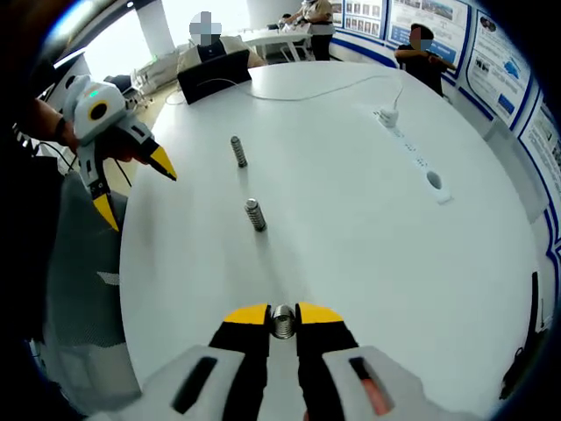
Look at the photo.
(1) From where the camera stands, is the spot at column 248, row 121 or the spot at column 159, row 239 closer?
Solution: the spot at column 159, row 239
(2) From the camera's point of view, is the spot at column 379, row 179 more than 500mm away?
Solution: no
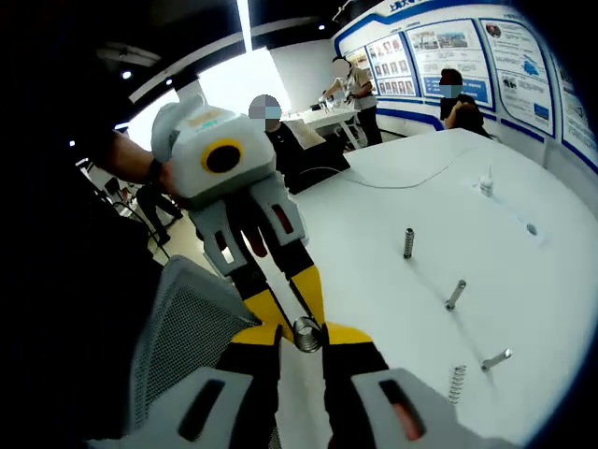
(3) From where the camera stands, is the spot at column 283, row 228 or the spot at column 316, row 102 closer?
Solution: the spot at column 283, row 228
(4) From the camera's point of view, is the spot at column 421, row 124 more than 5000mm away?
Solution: no
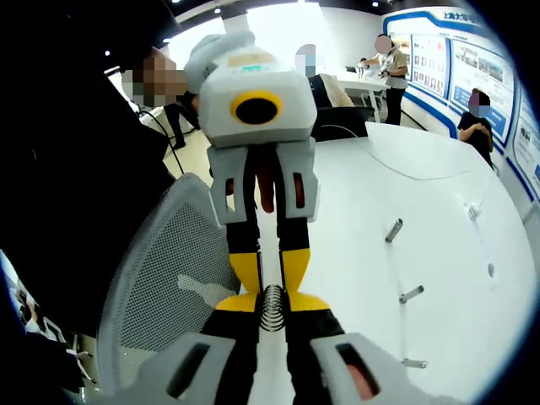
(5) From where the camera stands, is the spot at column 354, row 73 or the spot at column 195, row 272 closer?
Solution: the spot at column 195, row 272
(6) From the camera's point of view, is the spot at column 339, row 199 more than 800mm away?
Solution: no
